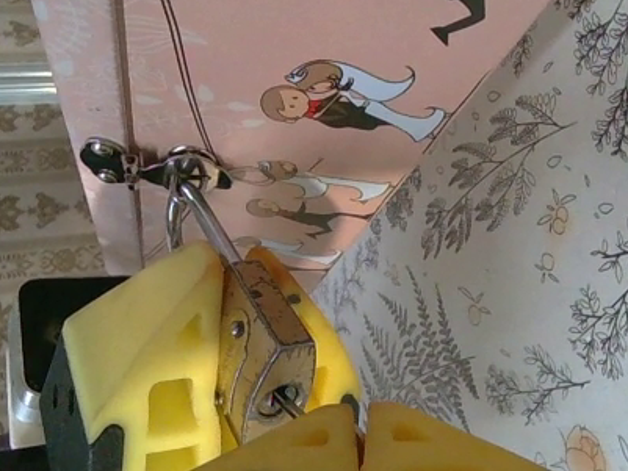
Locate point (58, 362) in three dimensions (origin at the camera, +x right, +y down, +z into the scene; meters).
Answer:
(-0.056, 0.028, 0.139)

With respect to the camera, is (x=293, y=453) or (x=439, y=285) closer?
(x=293, y=453)

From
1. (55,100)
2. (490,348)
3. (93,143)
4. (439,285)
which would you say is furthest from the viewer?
(55,100)

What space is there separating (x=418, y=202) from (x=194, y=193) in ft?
0.43

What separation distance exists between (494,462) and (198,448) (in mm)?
67

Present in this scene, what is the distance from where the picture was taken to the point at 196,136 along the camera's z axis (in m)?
0.15

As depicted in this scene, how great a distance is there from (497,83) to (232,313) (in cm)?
12.5

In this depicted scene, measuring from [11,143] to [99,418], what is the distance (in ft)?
2.64

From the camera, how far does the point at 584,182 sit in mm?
162

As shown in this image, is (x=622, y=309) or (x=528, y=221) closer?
(x=622, y=309)

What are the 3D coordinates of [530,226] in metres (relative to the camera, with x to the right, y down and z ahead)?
(0.068, -0.003, 0.188)

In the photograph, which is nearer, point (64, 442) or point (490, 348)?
point (64, 442)

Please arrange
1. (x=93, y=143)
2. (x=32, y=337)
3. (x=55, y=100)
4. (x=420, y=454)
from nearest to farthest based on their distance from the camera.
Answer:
(x=420, y=454), (x=93, y=143), (x=32, y=337), (x=55, y=100)

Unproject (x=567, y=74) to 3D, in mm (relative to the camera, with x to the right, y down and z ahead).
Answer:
(70, -44, 163)

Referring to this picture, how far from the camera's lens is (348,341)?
0.38 m

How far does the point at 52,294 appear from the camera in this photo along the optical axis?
20.3 centimetres

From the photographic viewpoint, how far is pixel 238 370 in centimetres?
11.7

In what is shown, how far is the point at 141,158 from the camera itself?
0.515ft

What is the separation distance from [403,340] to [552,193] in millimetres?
139

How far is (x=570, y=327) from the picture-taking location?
17.5cm

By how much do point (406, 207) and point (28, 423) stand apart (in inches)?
6.61

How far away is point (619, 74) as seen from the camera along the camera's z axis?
5.71 inches

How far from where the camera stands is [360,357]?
0.36 metres
